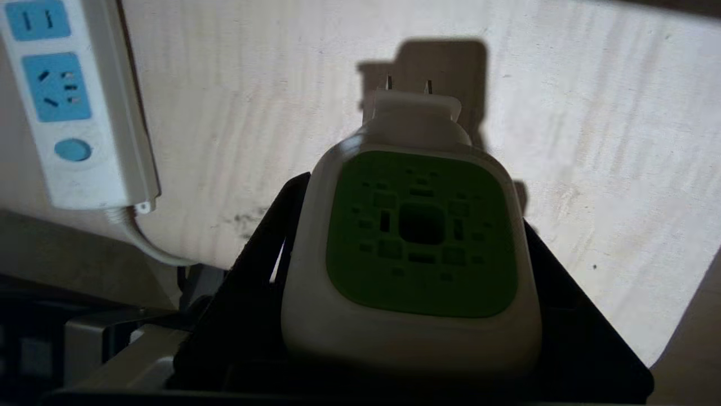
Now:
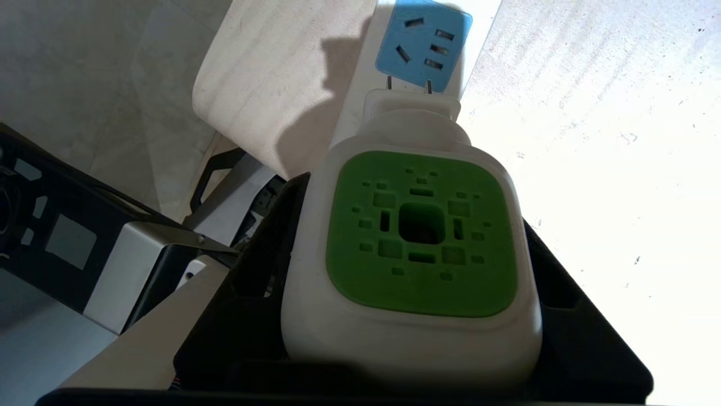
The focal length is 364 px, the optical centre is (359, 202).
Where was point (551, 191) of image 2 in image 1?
[251, 170]
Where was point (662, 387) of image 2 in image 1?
hidden
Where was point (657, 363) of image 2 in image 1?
hidden
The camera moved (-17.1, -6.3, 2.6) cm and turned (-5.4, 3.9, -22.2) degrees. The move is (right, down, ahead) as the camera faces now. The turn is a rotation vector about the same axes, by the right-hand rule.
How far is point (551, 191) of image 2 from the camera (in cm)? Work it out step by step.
Match in image 1: (251, 170)
Lens distortion: small
Without the rotation = (251, 170) rotated by (5.4, -3.9, 22.2) degrees = (250, 90)
Disparity in x = 250 - 551 = -301 px
Pixels from centre = 250 - 359 = -109 px
Depth = (focal length · move right - pixels from centre · move ahead) / disparity = (364 · (-17.1) - (-109) · 2.6) / (-301) = (-6224.4 - (-283.4)) / (-301) = -5941 / (-301) = 19.7 cm
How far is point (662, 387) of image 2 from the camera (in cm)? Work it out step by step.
Match in image 1: hidden, so can't triangulate
Depth by eye ≈ 21.0 cm
